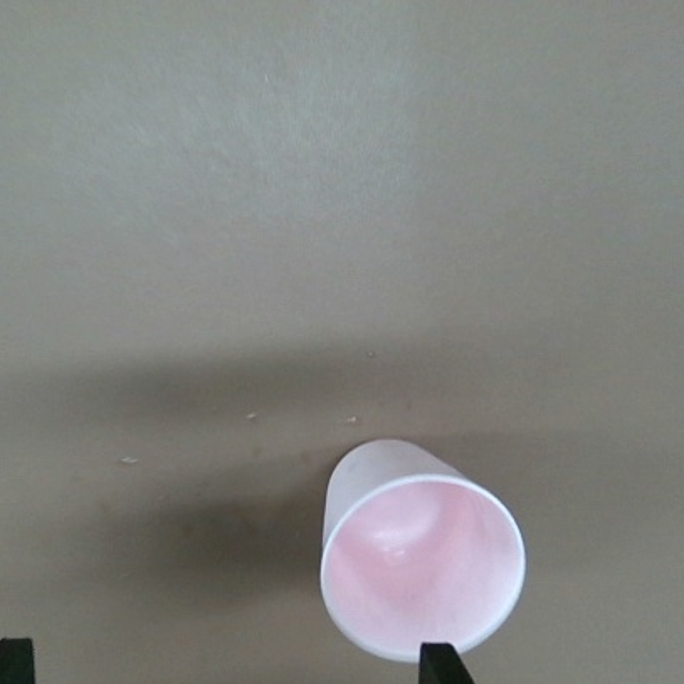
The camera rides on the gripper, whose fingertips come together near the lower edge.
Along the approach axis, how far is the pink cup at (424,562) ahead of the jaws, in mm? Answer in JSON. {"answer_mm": 142}
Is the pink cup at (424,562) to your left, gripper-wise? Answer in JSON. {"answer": false}
